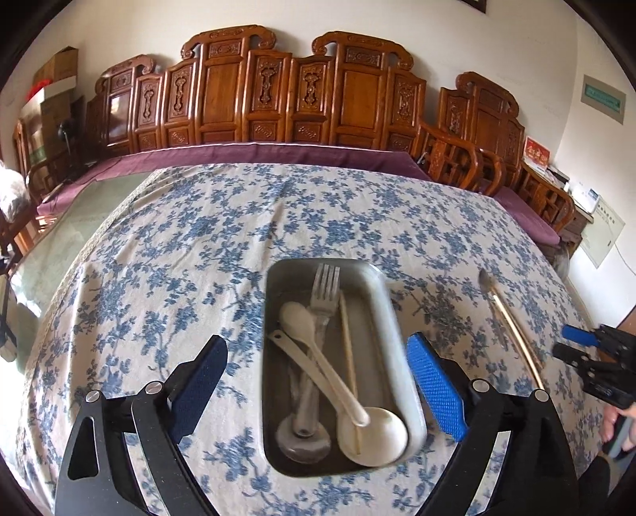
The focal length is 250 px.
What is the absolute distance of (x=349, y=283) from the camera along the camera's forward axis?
11.34 inches

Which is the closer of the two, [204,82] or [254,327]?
[254,327]

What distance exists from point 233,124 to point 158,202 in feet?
2.781

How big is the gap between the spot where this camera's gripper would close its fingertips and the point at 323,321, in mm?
116

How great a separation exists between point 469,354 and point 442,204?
0.401 meters

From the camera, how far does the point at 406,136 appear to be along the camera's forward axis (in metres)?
1.084

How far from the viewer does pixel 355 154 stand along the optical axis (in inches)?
39.28

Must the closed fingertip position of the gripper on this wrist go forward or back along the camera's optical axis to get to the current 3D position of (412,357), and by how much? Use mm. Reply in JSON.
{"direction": "back", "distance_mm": 20}

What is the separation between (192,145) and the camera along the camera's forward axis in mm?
1058

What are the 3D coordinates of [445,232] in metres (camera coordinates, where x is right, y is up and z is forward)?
(0.257, 0.077, 0.441)

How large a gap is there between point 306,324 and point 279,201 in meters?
0.285

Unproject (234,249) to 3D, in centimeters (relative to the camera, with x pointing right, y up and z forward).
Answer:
(-12.2, 3.1, 34.3)

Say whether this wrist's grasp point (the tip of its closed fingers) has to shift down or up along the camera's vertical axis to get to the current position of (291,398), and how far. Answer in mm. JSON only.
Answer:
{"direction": "down", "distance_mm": 83}

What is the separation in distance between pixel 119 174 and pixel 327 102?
105.9 centimetres

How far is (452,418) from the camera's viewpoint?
0.065 m

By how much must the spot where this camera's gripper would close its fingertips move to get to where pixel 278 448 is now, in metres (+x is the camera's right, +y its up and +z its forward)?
(-0.030, -0.105, 0.021)

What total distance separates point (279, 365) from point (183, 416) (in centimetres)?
16.9

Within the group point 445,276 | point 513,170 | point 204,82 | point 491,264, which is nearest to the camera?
point 445,276

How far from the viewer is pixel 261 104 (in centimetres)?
98.0

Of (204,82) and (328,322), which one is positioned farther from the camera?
(204,82)

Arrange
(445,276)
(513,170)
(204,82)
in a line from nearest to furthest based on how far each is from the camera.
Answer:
(445,276), (204,82), (513,170)

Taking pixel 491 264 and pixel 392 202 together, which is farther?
pixel 392 202

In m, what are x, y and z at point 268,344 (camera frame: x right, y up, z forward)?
(-0.049, -0.075, 0.235)

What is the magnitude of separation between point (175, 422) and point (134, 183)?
2.233 ft

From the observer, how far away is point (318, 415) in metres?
0.189

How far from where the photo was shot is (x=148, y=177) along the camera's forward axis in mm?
510

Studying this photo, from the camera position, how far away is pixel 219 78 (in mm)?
880
